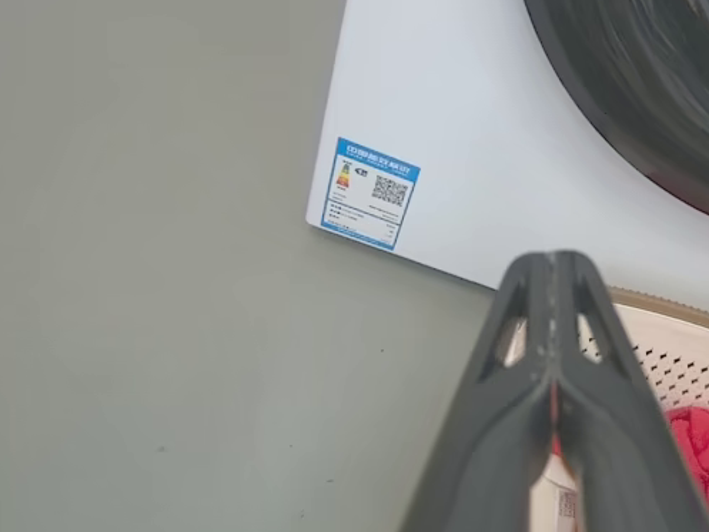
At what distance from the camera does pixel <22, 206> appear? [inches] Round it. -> 26
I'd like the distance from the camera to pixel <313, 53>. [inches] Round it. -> 33
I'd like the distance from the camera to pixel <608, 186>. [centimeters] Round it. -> 52
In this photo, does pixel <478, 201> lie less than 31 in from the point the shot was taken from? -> yes
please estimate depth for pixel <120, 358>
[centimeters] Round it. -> 59
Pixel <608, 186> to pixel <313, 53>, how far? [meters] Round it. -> 0.45
